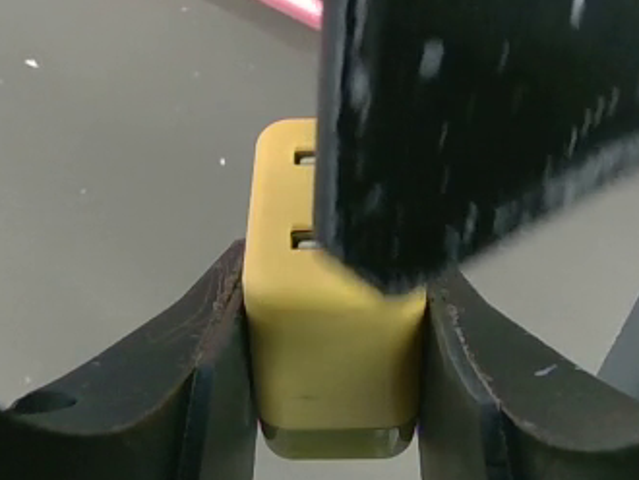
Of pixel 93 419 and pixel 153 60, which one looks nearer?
pixel 93 419

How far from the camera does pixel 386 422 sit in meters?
0.118

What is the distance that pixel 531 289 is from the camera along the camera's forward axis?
0.343 m

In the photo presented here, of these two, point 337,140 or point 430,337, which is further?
point 430,337

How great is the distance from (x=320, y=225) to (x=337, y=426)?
57 millimetres

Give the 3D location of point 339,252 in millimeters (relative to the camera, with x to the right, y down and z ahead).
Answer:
(2, 1, 70)

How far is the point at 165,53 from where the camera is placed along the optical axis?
1.184 ft

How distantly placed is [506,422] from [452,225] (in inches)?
0.72

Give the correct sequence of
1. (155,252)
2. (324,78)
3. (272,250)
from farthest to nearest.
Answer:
(155,252) → (272,250) → (324,78)

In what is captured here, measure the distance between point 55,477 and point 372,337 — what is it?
2.41 inches

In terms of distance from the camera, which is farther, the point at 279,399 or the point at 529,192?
the point at 279,399

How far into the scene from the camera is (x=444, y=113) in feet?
0.198

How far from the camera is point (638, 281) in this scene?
34.1 centimetres

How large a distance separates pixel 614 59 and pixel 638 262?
31.1cm

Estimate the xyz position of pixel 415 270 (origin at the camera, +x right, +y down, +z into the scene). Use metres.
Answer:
(0.009, 0.003, 0.071)

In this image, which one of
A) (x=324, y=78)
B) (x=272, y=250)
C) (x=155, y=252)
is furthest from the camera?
(x=155, y=252)

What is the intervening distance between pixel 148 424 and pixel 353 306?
0.132 feet

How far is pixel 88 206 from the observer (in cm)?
35.3

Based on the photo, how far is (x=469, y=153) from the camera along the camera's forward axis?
6.3 cm

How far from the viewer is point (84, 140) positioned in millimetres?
357

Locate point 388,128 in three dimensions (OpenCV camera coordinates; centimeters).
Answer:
(0.6, -0.9, 6.1)

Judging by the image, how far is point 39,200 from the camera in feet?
1.162
